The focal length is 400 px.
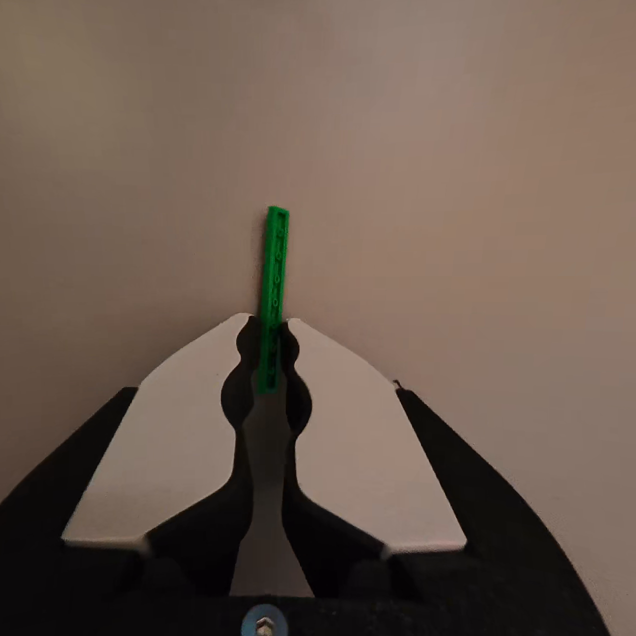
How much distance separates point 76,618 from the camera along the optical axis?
43 millimetres

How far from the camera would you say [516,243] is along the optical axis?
0.515 ft

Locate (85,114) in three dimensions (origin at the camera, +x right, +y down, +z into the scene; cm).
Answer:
(-8.2, -7.0, 13.8)

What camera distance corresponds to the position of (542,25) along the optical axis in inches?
6.19

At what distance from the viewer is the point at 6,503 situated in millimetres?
59

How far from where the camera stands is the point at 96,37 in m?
0.14

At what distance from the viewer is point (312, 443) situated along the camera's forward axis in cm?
7.9

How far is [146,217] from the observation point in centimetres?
14.1

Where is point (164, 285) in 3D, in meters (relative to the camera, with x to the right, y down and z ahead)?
(-0.057, -0.011, 0.142)

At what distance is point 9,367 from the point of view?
13.4cm

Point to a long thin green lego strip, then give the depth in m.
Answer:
(277, 266), 0.143 m

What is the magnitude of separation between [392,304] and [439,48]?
8.8cm
